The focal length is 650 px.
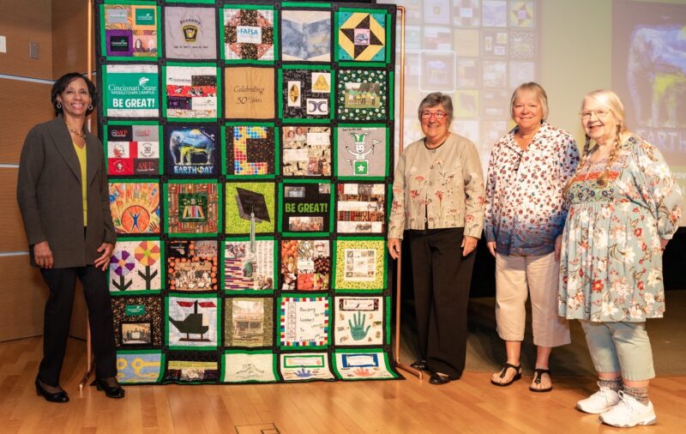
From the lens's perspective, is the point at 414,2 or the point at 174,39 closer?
the point at 174,39

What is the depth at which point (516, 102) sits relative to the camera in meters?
3.09

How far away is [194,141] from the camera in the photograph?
10.8 ft

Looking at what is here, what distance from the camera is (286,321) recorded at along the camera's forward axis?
3.38 m

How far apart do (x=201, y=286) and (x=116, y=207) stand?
582 mm

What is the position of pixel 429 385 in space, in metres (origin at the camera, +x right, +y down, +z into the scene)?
(0.43, 0.84, 3.22)

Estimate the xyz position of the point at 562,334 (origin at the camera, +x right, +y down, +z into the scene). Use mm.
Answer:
(1076, 579, 3186)

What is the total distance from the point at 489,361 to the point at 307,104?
177 centimetres

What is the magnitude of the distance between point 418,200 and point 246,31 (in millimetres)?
1227

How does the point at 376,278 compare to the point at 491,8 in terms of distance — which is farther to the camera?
the point at 491,8

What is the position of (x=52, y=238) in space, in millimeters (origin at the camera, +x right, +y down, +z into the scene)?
(-1272, 92, 2842)

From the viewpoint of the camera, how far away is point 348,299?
11.3 feet

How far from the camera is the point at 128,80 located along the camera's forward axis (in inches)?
128

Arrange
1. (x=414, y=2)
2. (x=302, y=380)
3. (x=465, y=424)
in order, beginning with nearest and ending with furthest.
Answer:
(x=465, y=424) → (x=302, y=380) → (x=414, y=2)

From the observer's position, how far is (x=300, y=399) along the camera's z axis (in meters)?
2.96

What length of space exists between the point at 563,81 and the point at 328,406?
270 cm

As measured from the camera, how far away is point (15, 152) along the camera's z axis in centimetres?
416

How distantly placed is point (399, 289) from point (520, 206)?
779 millimetres

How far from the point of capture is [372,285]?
11.3 feet

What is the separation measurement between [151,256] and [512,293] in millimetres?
1827

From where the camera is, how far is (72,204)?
2.88m

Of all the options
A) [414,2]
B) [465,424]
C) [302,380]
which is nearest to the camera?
[465,424]

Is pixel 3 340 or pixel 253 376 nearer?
pixel 253 376
